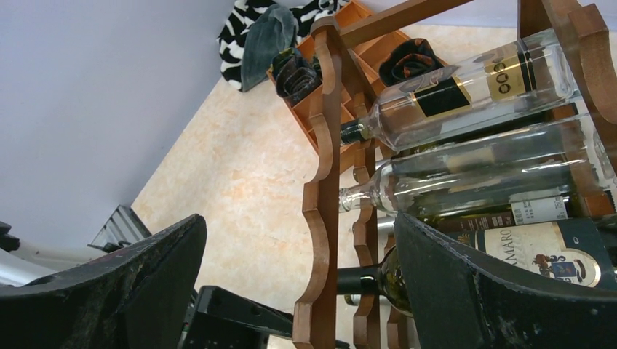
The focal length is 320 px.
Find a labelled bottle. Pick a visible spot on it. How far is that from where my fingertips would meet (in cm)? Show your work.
Where the fingertips would meet: pixel (300, 220), depth ≈ 14.9 cm
Labelled bottle: pixel (511, 83), depth ≈ 29.2 cm
Ahead = object depth - fingertip depth = 29.2 - 14.9 = 14.3 cm
Right of the fingertips ≈ 19.4 cm
Down from the fingertips ≈ -10.8 cm
Total distance = √(ahead² + right² + down²) = √(14.3² + 19.4² + (-10.8)²) = 26.4 cm
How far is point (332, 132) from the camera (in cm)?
30.4
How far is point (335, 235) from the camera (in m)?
0.266
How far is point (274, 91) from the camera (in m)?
0.789
